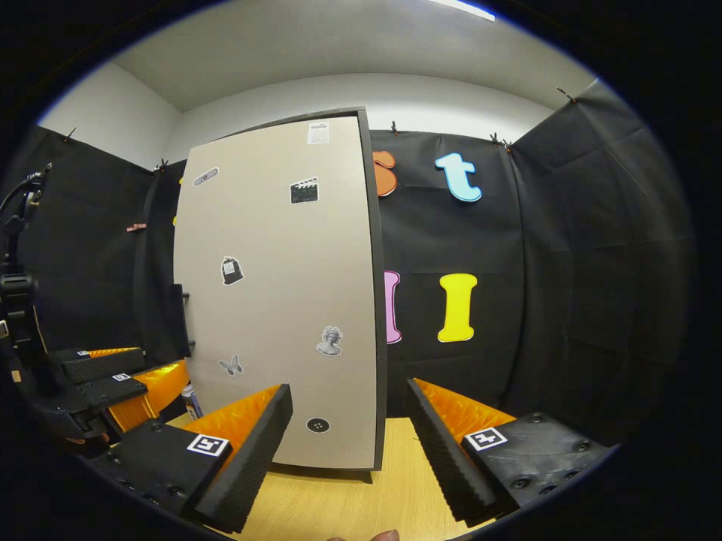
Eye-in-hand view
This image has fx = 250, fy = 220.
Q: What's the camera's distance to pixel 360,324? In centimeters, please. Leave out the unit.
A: 28.1
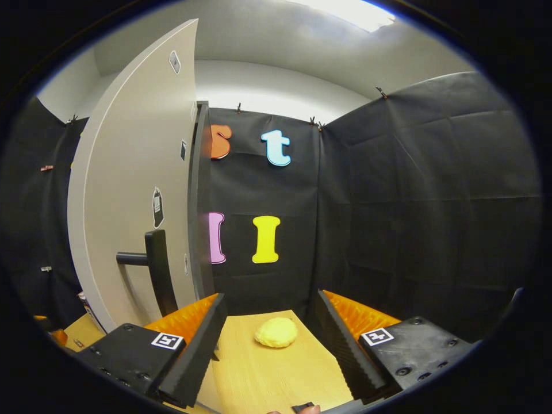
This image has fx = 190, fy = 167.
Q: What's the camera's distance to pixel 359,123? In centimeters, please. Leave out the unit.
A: 71.5
